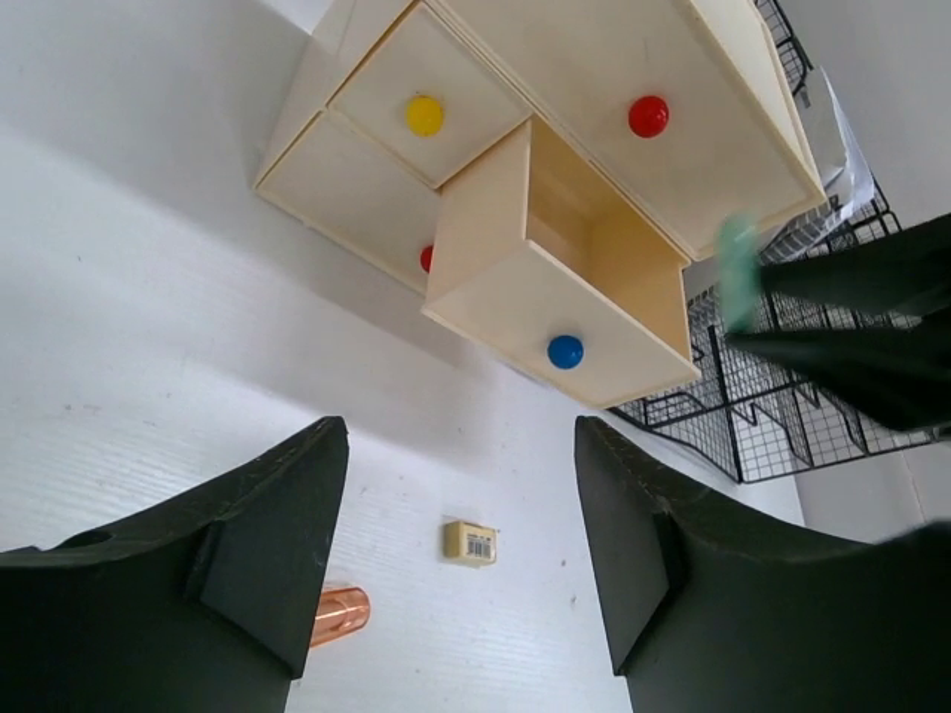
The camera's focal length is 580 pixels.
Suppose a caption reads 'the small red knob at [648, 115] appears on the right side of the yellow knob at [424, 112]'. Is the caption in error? no
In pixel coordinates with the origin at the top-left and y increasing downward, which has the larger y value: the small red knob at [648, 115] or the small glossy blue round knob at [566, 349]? the small glossy blue round knob
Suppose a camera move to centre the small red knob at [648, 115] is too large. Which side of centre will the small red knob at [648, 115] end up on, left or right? left
